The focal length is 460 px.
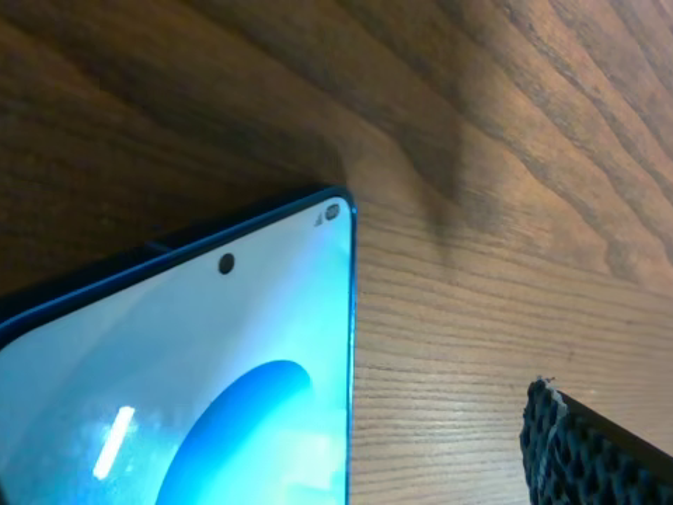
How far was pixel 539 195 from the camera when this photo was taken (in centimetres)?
13.9

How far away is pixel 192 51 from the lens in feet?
0.256

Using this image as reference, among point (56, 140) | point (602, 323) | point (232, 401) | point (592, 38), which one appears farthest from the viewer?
point (602, 323)

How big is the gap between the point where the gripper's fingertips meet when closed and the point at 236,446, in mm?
20

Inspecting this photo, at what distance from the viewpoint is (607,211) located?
0.526 ft

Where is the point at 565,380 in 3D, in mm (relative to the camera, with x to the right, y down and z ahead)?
(97, 54, 193)

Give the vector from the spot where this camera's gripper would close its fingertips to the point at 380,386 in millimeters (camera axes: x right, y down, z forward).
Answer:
(16, 6, 40)

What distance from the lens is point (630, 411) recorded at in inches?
9.59

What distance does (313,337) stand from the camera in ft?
0.340

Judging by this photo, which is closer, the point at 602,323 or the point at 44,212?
the point at 44,212

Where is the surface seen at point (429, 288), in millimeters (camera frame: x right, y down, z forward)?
(26, 10, 130)

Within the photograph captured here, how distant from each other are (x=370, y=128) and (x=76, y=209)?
0.061m

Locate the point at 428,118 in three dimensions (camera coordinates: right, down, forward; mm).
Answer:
(22, -32, 108)

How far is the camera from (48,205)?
0.076 metres

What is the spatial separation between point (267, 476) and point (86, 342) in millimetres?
57

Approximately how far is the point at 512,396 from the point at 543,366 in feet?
0.057

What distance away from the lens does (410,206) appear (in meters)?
0.115

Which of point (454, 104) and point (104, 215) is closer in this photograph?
point (104, 215)

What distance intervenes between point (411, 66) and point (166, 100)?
0.053 metres

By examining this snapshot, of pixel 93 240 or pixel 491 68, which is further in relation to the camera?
pixel 491 68

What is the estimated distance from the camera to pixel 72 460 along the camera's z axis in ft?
0.240

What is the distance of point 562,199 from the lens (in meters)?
0.145

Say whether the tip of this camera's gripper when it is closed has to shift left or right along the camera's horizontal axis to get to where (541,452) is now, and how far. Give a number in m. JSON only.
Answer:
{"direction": "right", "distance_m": 0.046}

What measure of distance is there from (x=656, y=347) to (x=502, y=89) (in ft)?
0.607

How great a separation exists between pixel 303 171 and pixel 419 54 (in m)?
0.037

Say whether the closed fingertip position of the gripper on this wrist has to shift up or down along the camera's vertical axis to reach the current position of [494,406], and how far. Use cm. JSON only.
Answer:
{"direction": "down", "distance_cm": 2.4}

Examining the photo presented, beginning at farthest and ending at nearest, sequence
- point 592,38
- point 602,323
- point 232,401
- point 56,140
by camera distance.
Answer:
1. point 602,323
2. point 592,38
3. point 232,401
4. point 56,140
